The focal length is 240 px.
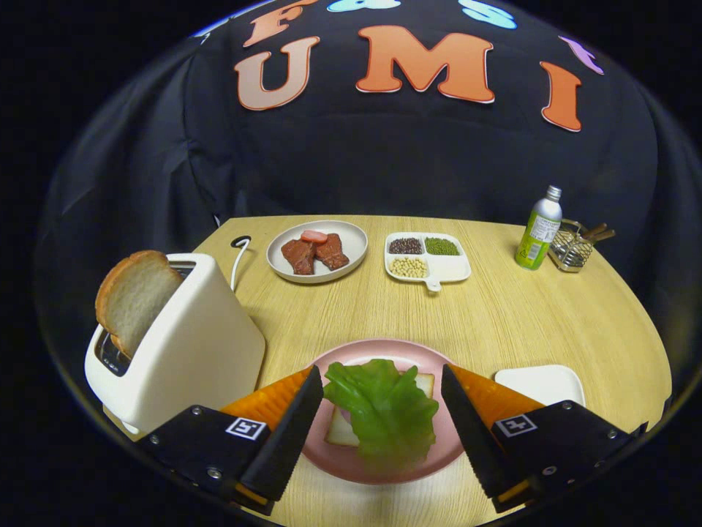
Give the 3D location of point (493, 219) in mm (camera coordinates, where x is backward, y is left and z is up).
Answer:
(-625, -428, 161)

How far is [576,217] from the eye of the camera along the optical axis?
1.683 ft

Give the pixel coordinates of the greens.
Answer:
(387, 413)

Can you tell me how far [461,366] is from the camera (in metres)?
0.249

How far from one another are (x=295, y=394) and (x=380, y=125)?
66.9 centimetres

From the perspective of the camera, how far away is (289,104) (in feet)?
1.764

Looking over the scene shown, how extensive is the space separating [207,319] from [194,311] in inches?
0.75

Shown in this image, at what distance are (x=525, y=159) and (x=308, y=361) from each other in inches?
29.29

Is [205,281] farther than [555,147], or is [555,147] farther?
[555,147]

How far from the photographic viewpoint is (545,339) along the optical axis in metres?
0.250

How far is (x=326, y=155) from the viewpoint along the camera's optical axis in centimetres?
63.6

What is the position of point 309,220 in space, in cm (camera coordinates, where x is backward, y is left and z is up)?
(-62.1, 11.1, 13.0)

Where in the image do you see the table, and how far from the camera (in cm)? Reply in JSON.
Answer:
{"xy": [515, 322], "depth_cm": 29.2}

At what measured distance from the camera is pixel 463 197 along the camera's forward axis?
613mm

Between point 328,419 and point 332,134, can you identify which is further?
point 332,134

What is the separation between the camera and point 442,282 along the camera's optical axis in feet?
1.273

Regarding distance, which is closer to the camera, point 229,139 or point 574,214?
point 574,214

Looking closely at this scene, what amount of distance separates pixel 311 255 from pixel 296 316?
0.139 meters

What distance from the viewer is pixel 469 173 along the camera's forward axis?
22.08 inches
